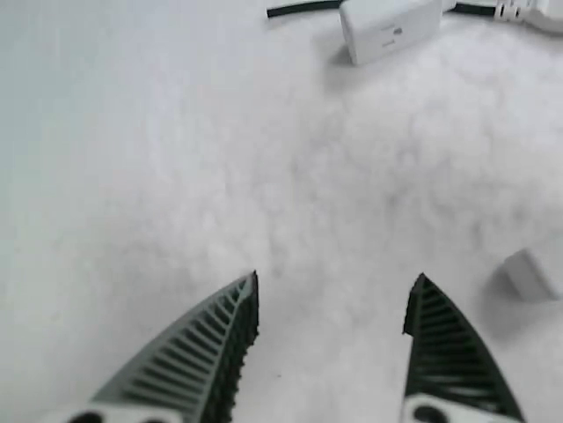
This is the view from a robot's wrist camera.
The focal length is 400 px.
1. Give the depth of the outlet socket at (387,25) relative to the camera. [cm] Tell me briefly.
Close to 18.1cm.
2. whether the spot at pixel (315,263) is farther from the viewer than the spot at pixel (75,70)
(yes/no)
No
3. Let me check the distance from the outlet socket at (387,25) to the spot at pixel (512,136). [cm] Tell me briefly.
About 7.2cm apart.
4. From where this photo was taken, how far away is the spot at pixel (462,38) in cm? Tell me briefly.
Somewhere near 18.0cm.
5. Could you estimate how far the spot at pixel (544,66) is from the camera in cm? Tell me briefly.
Approximately 16.9cm.
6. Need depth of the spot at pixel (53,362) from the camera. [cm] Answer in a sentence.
Its depth is about 19.5cm.
